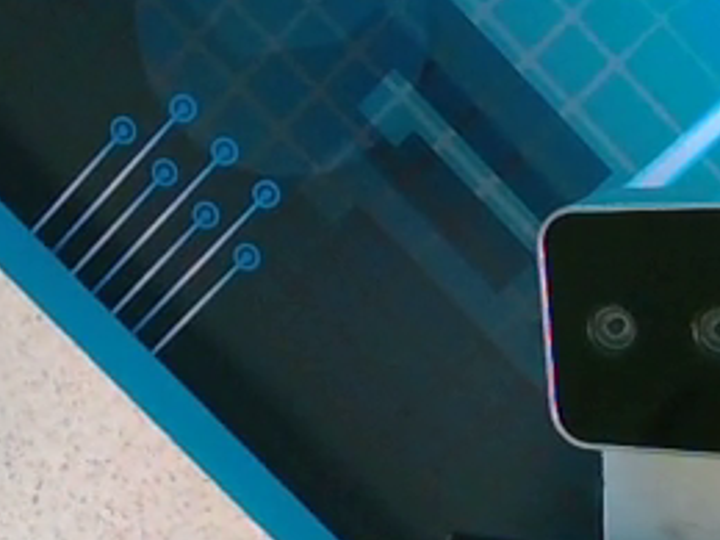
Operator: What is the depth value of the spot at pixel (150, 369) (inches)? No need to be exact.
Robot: Approximately 28 inches.
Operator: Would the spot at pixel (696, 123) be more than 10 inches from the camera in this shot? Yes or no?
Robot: Yes.
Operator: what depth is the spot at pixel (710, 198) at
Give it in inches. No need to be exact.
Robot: Approximately 7 inches.
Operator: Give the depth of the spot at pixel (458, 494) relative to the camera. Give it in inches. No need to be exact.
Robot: Approximately 28 inches.
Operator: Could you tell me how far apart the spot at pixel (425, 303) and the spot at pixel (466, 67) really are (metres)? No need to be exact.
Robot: Approximately 0.15 metres.
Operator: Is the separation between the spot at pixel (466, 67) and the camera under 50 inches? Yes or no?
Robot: Yes.
